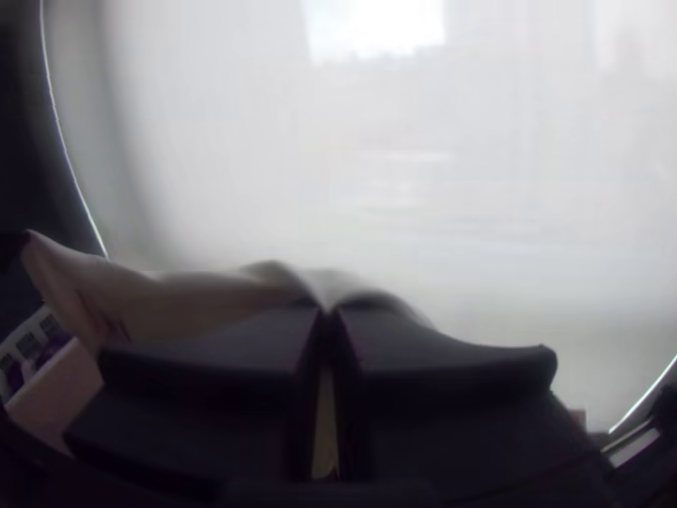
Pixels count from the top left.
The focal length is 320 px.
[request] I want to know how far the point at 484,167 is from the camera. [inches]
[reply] About 15.8 inches.
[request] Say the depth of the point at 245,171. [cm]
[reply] About 55.8 centimetres.
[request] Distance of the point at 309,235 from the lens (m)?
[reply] About 0.583 metres.
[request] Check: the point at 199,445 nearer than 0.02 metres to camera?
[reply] Nope.
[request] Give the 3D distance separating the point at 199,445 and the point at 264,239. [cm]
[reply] About 61.7 centimetres.
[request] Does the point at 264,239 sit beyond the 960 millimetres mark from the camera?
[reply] Nope.
